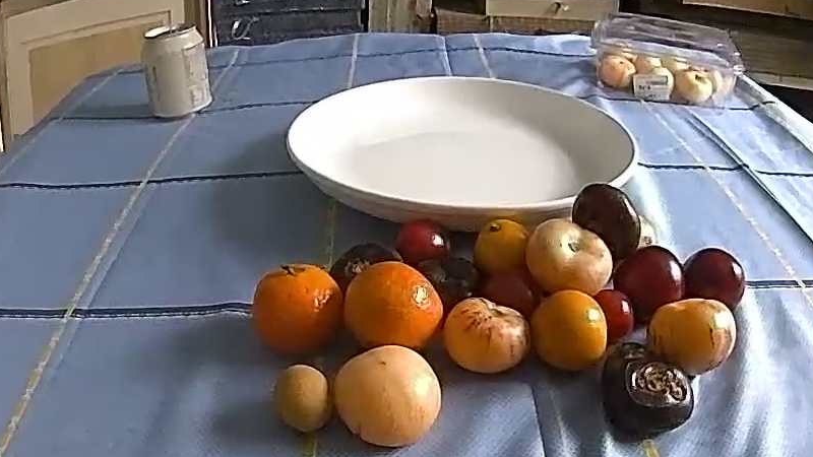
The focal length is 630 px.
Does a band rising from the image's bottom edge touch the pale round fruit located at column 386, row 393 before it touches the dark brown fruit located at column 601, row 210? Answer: yes
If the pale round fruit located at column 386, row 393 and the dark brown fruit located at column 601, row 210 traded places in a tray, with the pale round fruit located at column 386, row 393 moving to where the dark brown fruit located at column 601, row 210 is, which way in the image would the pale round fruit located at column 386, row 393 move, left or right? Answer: right
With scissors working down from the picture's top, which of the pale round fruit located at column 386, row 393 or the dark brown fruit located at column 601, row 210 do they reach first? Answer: the dark brown fruit
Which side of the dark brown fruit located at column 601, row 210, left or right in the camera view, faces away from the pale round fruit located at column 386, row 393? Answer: right
